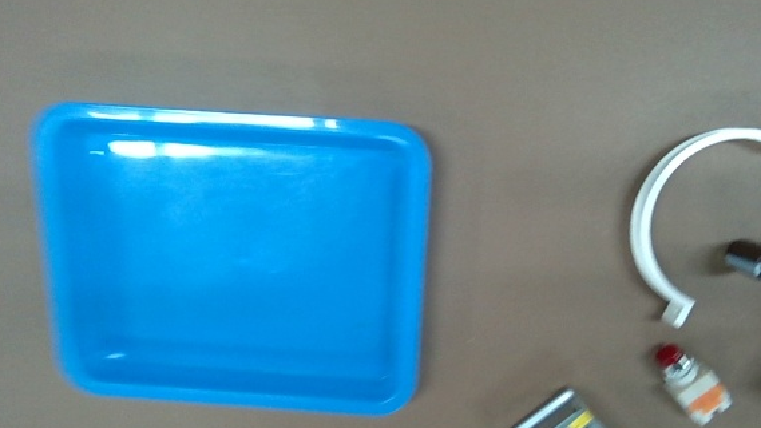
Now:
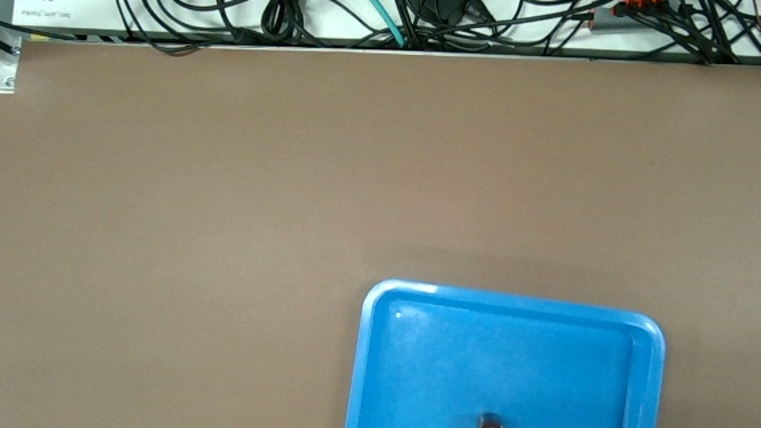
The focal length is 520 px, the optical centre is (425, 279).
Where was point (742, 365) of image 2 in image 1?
[538, 181]
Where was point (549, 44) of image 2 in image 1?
out of view
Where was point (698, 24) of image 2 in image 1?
out of view
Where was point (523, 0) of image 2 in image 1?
out of view
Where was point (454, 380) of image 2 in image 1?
[186, 230]
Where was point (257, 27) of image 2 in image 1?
out of view
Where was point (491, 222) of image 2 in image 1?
[198, 9]
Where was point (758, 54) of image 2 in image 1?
out of view
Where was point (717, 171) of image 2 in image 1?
out of view
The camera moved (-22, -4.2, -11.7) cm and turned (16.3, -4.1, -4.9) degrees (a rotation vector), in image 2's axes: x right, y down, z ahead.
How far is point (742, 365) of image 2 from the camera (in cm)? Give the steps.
Match in image 1: (538, 181)
Lens distortion: small
With the camera's turn undone = (538, 181) rotated by (-16.3, 4.1, 4.9) degrees = (578, 341)
Shift in x = 578 - 742 = -164 px
Pixels from centre = 578 - 425 = 153 px
Depth = (focal length * move right - pixels from centre * move ahead) / shift = (520 * (-22) - 153 * (-11.7)) / (-164) = (-11440 - (-1790.1)) / (-164) = -9649.9 / (-164) = 58.8 cm
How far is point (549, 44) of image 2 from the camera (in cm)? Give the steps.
Match in image 1: out of view, so can't triangulate
Depth by eye: about 61.0 cm
